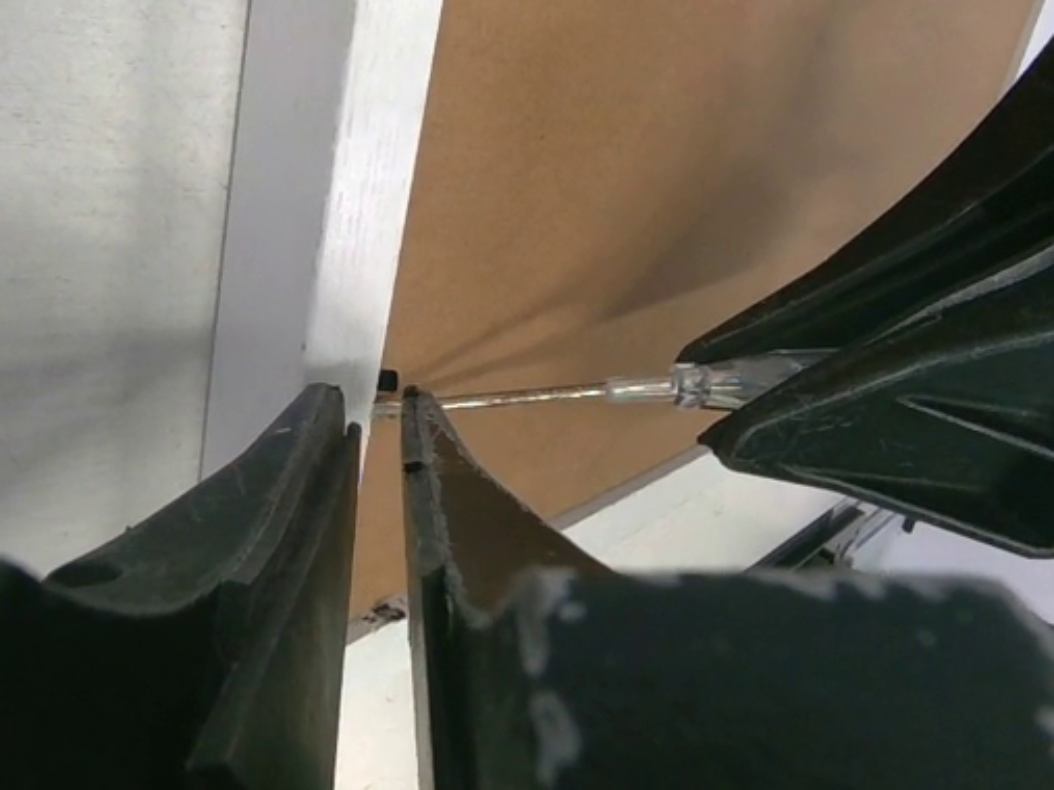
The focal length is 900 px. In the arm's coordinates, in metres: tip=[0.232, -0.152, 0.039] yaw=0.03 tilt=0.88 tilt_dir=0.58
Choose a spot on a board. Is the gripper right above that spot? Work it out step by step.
Board: pixel (730, 42)
Going straight down, the gripper lands at: (252, 336)
Error right in the image ≈ 0.141 m
Error up in the image ≈ 0.038 m
Image right, in the arm's axes = (cos(yaw), sin(yaw)) = (cos(0.03), sin(0.03)) = (1.000, 0.030)
Image up, in the arm's axes = (-sin(yaw), cos(yaw)) = (-0.030, 1.000)
Move = error right * image right + error up * image up = 0.141 * (1.000, 0.030) + 0.038 * (-0.030, 1.000) = (0.140, 0.042) m
Goal = tip + move = (0.232, -0.152) + (0.140, 0.042) = (0.372, -0.110) m
Distance to move = sqrt(0.140^2 + 0.042^2) = 0.146 m
Lined up (within 0.02 m)? 0.146 >= 0.02, so no
